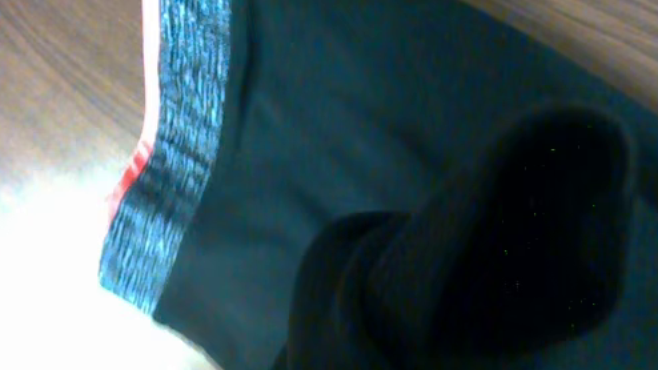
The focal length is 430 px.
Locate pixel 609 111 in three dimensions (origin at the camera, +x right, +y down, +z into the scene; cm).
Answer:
(11.1, -2.9, 17.0)

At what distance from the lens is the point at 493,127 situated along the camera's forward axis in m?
0.185

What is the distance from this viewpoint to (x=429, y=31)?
0.651 ft

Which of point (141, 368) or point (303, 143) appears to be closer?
point (303, 143)

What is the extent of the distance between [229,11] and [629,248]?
20.2cm

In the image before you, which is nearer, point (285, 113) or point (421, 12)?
point (421, 12)

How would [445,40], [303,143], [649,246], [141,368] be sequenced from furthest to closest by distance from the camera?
[141,368] > [303,143] > [445,40] > [649,246]

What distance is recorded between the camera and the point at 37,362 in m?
0.309

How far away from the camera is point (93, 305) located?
0.287 metres

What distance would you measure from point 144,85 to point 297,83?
0.364 feet

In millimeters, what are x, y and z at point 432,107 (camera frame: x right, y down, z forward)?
(47, -35, 198)

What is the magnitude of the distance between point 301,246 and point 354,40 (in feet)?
0.345

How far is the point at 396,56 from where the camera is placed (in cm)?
20.4

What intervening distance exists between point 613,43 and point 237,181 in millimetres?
183

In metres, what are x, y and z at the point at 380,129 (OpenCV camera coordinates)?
(0.025, -0.026, 0.208)

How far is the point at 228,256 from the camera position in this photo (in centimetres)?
23.2

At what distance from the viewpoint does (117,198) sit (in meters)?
0.237

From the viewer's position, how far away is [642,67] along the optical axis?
171 millimetres

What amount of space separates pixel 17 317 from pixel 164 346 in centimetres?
14.1

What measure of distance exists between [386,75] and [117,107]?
17.8 cm

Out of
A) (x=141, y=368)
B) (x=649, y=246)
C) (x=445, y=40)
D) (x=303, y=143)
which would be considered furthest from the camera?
(x=141, y=368)

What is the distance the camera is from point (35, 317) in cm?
31.0

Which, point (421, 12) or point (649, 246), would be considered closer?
point (649, 246)
